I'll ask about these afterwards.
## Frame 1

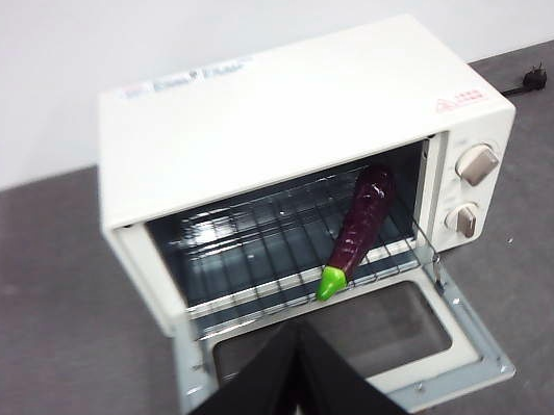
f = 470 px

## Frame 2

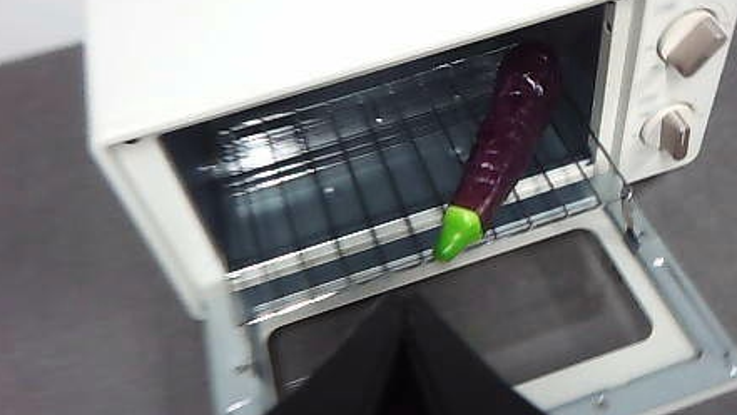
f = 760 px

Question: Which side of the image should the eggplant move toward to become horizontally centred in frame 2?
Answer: left

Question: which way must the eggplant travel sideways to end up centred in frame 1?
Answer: left

